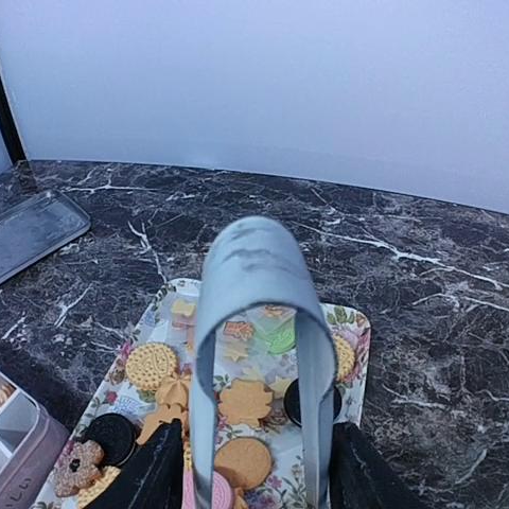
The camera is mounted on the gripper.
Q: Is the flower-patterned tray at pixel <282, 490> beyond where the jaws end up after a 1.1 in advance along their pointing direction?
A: yes
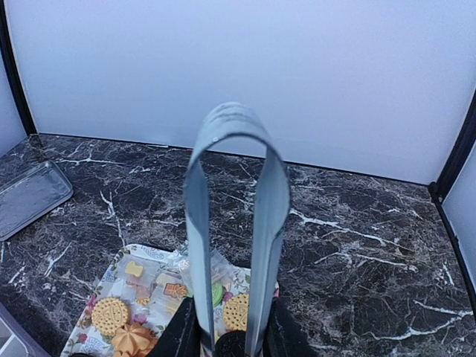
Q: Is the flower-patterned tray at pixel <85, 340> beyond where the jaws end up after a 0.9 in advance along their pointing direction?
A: yes
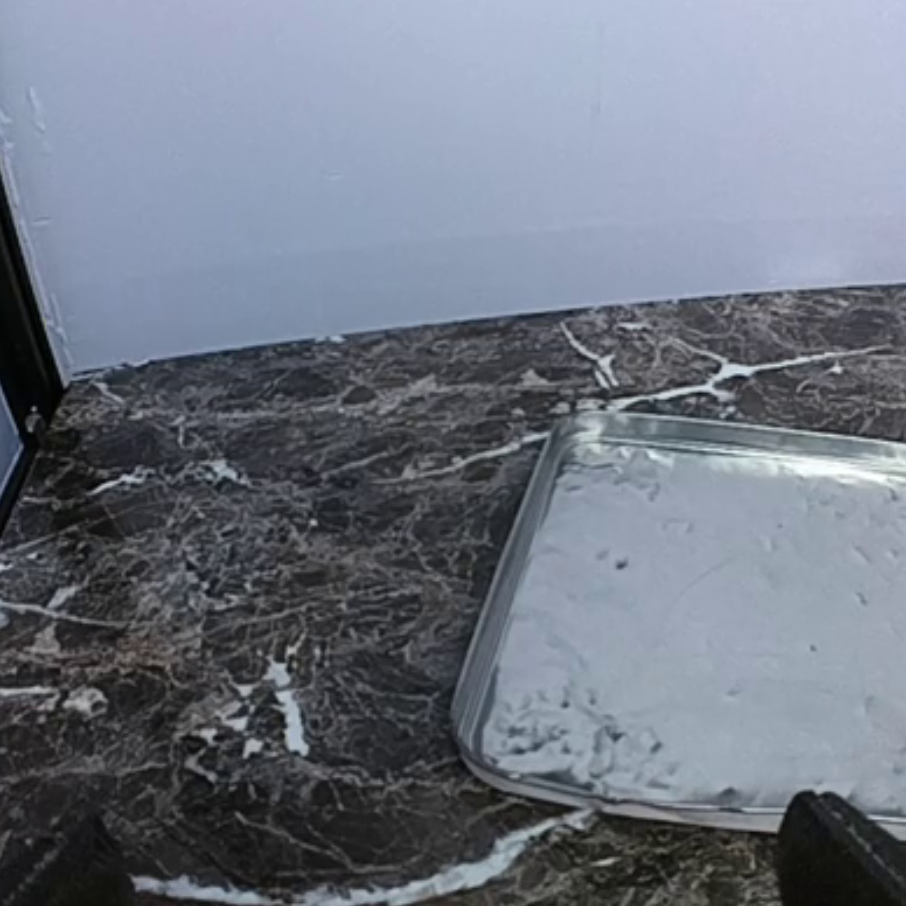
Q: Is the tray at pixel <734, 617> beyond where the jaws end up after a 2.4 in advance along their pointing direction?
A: yes
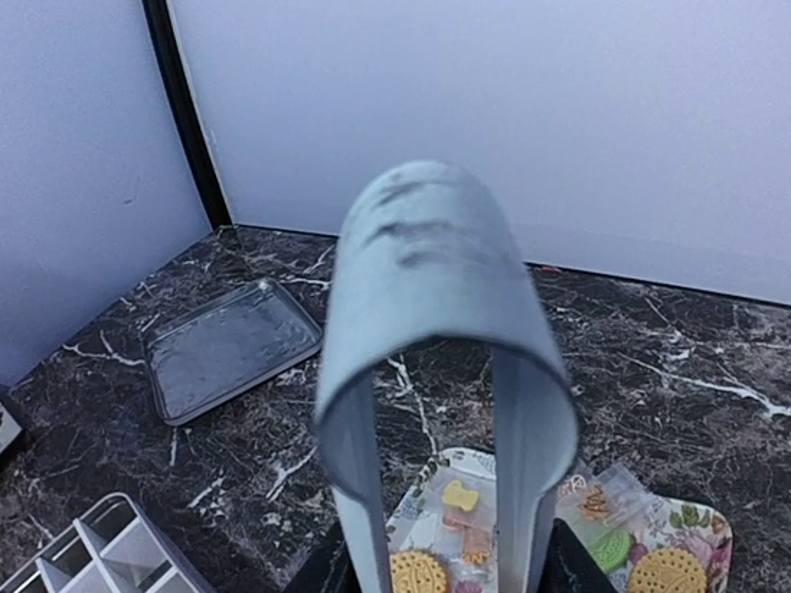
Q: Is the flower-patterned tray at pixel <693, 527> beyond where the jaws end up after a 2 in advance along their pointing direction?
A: yes
